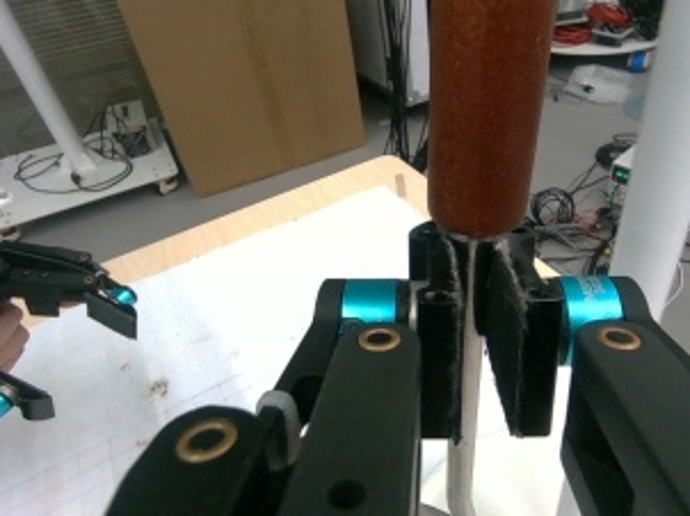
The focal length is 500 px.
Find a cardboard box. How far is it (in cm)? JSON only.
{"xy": [238, 30], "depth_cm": 169.5}
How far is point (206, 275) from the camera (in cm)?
58.0
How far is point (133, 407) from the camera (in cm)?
44.2
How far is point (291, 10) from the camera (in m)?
1.75
